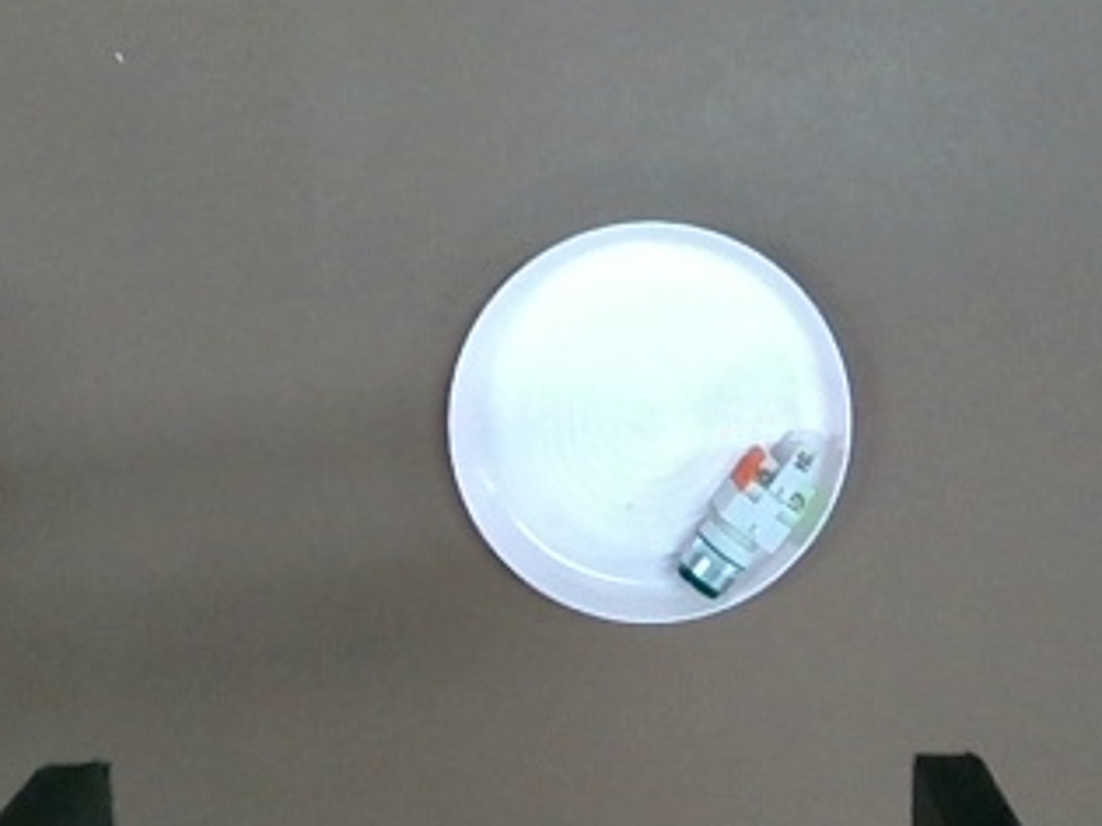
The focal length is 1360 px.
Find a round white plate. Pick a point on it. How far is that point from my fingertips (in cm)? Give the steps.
Where the fingertips would meet: pixel (513, 785), depth ~ 16.4 cm
Round white plate: pixel (645, 355), depth ~ 63.1 cm
Forward = object depth - fingertip depth = 63.1 - 16.4 = 46.7 cm
Right of the fingertips ~ 3.0 cm
Down from the fingertips ~ -3.1 cm
Total distance = sqrt(forward**2 + right**2 + down**2) = sqrt(46.7**2 + 3.0**2 + (-3.1)**2) = 46.9 cm
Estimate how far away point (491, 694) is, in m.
0.639
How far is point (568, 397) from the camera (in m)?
0.631
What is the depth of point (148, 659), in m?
0.637
